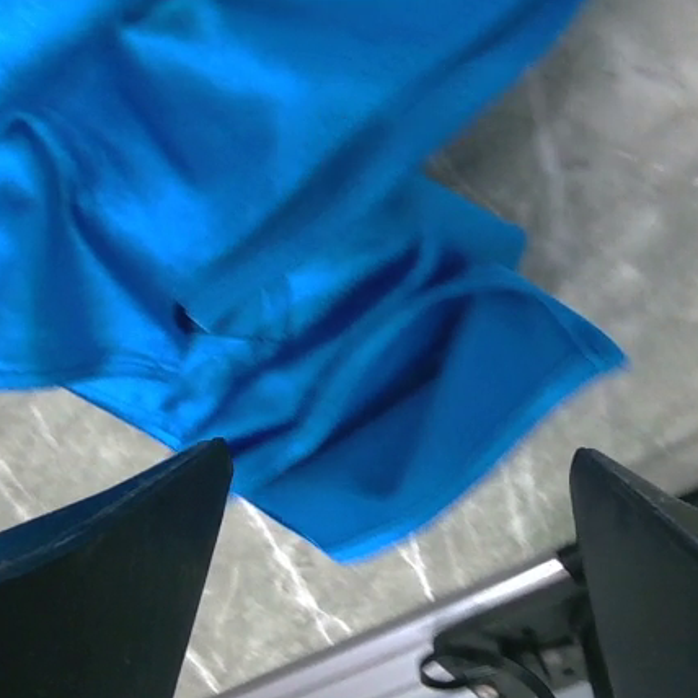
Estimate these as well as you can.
What is the projected distance from the fingertips to the cloth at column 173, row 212 along the approach direction (cm)? Roughly is fine. 6 centimetres
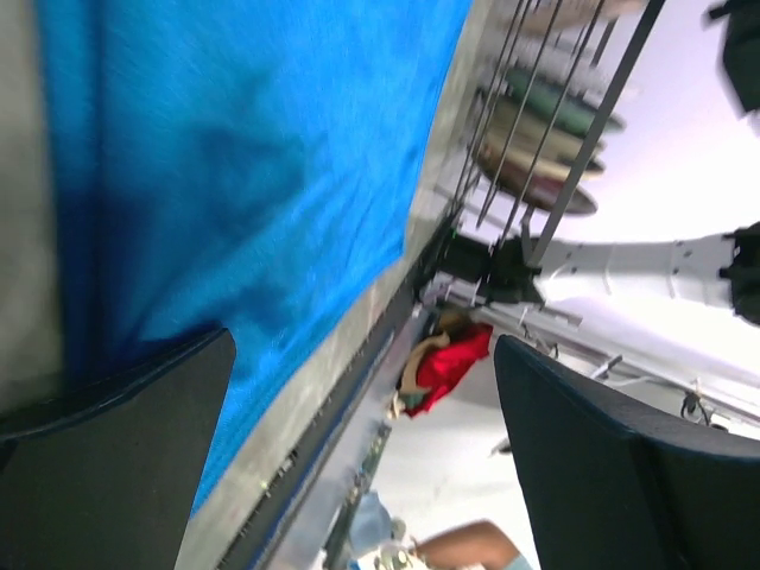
What is the projected distance from the fingertips to the cloth at column 239, row 143 along the approach direction (cm)? Roughly is fine. 2 centimetres
